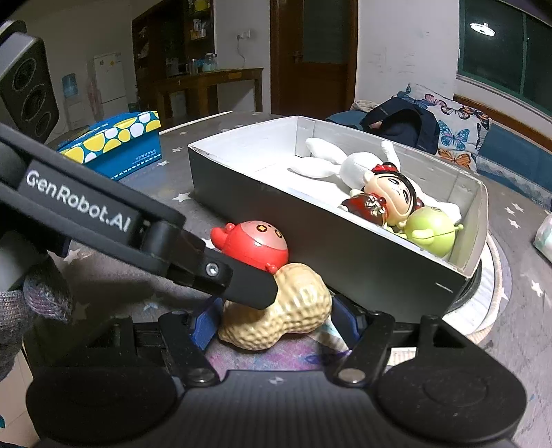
- Between the spot at (154, 236) and the spot at (140, 397), which is further from where the shot was taken?
- the spot at (154, 236)
- Roughly how far is the spot at (154, 236) from the spot at (325, 299) in the actual scene? A rough figure will do.
- 4 inches
- Compare the depth of the spot at (325, 299) and the spot at (290, 139). Which is farther?
- the spot at (290, 139)
- From the camera, how far is the spot at (291, 89)? A rough figure will do.
- 87 inches
- Out of the spot at (278, 74) and the spot at (363, 81), which is closer in?
- the spot at (363, 81)
- What is the Euclidean distance between the spot at (278, 74) and the spot at (140, 397)? A rough figure will do.
- 100 inches
